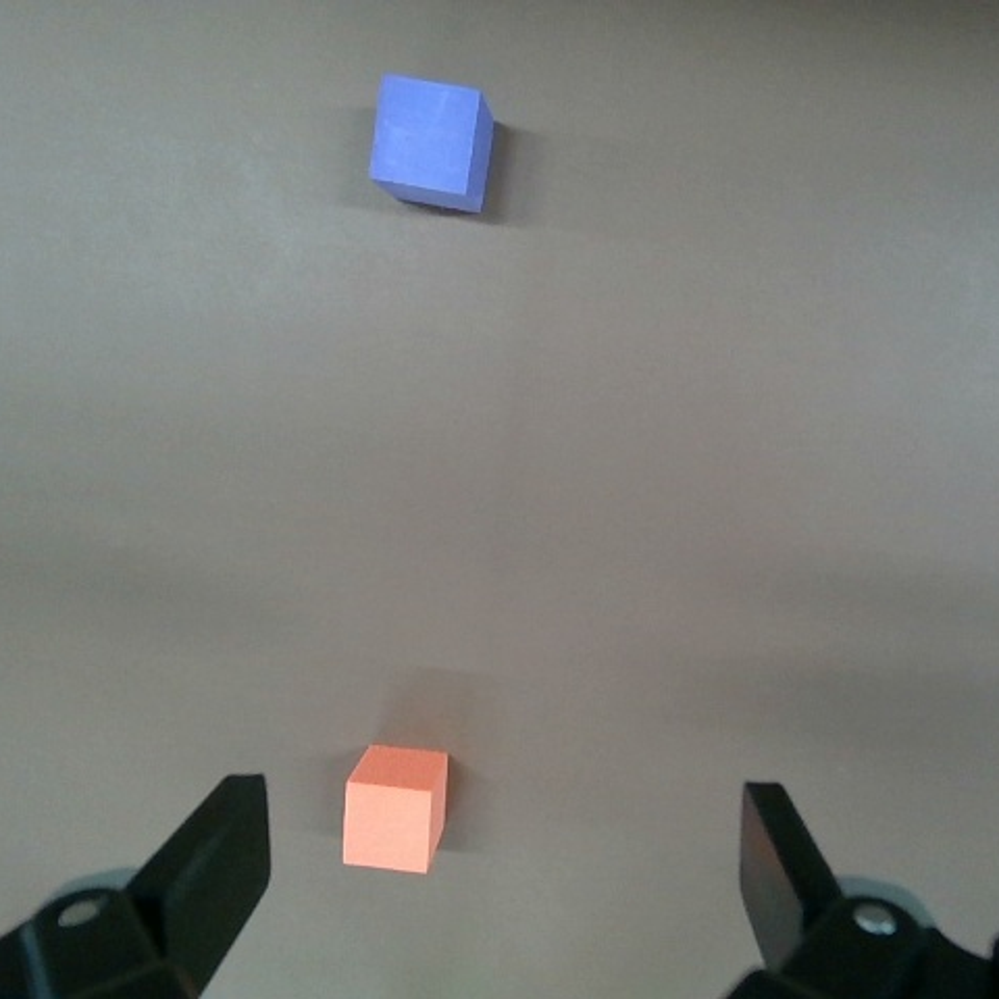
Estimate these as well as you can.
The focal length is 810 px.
Input: Along the direction of approach, how far does the blue block lie ahead of the tips? Give it in mm. Leave out the unit.
Output: 341
Input: For alignment with the blue block, is a rightward move of the end effector required? Reply YES or NO.
Output: NO
Input: Q: Based on the wrist camera image, which vertical direction must the end effector shift to point directly at the blue block?
Output: up
